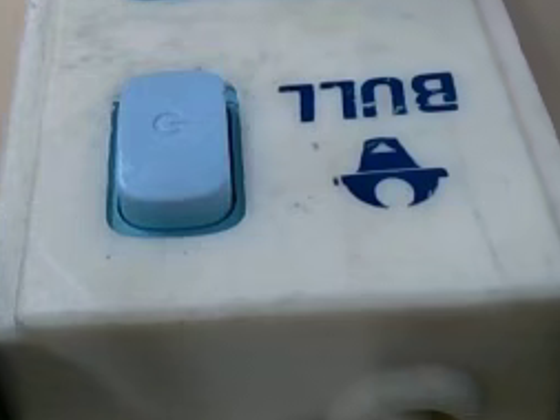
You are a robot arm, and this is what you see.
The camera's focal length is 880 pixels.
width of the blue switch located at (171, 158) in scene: 1 centimeter
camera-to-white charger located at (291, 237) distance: 8 centimeters
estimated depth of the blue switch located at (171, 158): 8 centimeters
